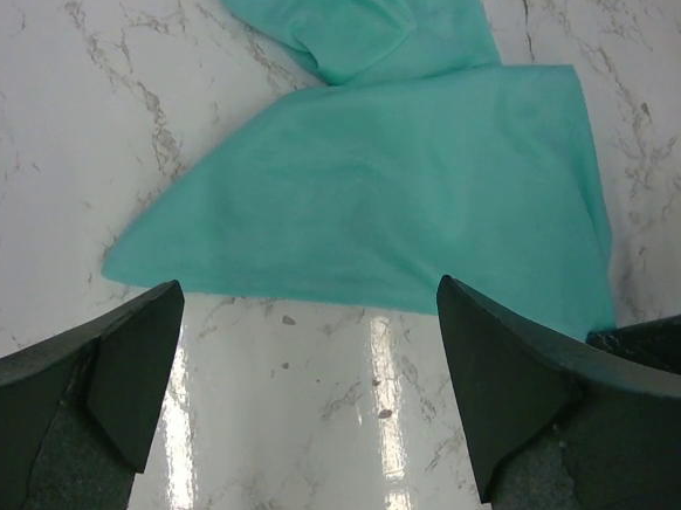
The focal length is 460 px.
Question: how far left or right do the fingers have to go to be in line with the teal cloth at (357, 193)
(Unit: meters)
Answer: right: 0.037 m

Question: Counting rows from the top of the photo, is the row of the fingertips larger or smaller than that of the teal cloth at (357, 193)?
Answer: larger

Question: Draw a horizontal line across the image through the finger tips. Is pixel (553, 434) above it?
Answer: no

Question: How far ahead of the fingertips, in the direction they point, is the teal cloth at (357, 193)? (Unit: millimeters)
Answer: 174 mm

